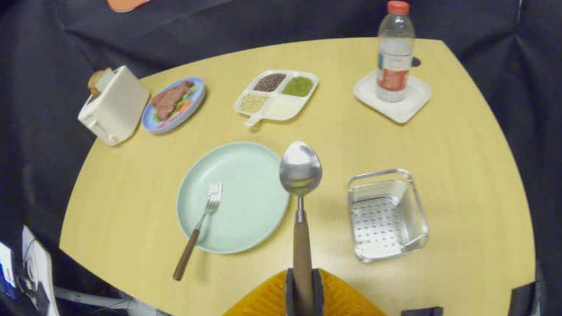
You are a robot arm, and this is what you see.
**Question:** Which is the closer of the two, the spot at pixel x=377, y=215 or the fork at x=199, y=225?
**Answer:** spot at pixel x=377, y=215

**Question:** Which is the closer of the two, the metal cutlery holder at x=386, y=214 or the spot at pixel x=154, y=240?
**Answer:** metal cutlery holder at x=386, y=214

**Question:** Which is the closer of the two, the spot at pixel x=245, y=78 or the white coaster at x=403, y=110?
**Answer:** white coaster at x=403, y=110

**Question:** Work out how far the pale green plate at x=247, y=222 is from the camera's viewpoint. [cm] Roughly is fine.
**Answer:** 35

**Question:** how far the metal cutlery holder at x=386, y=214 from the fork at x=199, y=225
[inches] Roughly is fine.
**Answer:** 11

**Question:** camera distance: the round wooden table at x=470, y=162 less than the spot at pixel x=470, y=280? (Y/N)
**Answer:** N

